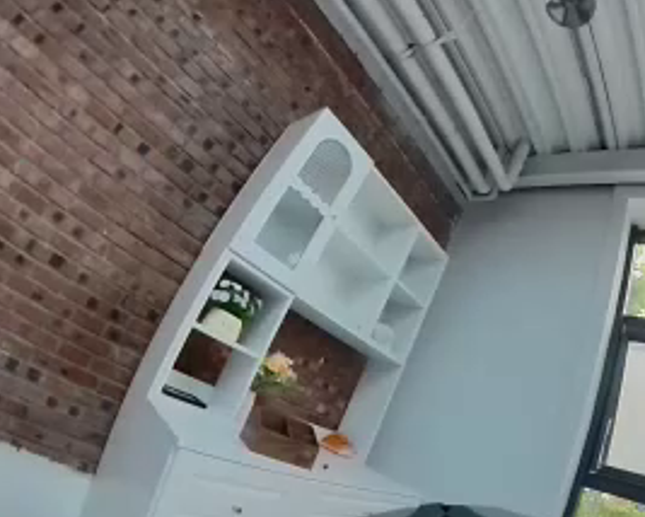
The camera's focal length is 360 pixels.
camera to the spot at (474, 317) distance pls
1.93 m
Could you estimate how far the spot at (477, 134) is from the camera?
1.87 m
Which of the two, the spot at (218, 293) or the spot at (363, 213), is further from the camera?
The spot at (363, 213)
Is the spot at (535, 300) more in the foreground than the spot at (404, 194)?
Yes
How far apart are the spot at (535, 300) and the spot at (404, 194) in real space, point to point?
0.99 m
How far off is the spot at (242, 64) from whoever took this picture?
1.56 m
